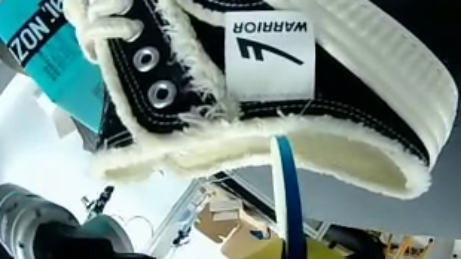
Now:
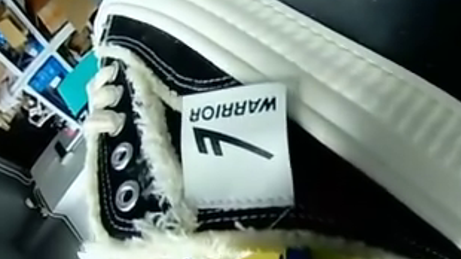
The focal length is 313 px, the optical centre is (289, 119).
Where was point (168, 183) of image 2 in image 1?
[210, 81]
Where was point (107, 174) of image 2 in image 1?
[132, 76]
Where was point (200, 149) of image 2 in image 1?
[242, 55]
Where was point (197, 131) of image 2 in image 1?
[240, 41]
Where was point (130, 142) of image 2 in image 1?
[154, 46]
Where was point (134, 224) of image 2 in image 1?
[178, 117]
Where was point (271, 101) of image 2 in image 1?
[303, 25]
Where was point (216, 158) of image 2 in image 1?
[257, 62]
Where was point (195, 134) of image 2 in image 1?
[239, 43]
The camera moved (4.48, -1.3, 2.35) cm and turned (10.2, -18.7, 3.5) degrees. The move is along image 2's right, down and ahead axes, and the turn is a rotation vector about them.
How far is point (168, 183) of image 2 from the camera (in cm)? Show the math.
Match in image 1: (210, 81)
Lens distortion: too large to triangulate
Estimated depth: about 9.2 cm
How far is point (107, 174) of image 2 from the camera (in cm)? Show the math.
Match in image 1: (132, 76)
Lens distortion: too large to triangulate
Estimated depth: about 10.3 cm
